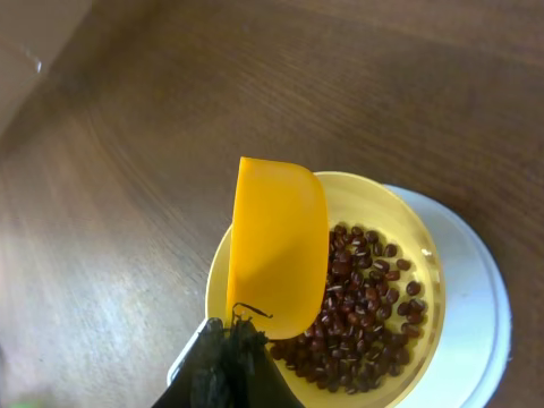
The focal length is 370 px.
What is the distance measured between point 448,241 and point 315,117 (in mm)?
165

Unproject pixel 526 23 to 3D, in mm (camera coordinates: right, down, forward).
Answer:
(169, -121, 264)

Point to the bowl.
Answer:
(419, 255)

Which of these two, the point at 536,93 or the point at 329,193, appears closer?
the point at 329,193

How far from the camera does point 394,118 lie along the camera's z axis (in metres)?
0.285

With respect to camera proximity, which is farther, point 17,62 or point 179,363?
point 17,62

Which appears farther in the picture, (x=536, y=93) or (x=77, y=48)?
(x=77, y=48)

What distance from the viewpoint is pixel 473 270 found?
0.189m

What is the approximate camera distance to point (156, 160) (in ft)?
1.370

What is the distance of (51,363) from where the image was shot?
38.2 centimetres

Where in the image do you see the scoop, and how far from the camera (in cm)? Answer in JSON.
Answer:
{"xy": [278, 245], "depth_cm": 11.9}

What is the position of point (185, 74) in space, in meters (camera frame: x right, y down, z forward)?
(-0.110, -0.163, 0.453)

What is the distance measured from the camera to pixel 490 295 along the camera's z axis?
184 mm

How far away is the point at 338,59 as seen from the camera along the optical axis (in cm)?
33.5

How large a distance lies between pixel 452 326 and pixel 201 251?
0.212 m

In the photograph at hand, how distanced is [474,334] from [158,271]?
26.7 cm

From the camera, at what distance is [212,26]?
461mm

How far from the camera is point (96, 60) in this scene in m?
0.613

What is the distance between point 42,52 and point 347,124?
718 millimetres
